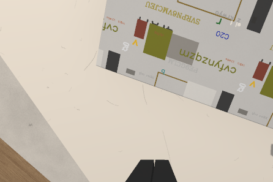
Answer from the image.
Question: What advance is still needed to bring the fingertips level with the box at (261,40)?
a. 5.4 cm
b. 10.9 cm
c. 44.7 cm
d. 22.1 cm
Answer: a. 5.4 cm

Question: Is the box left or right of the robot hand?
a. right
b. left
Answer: a. right

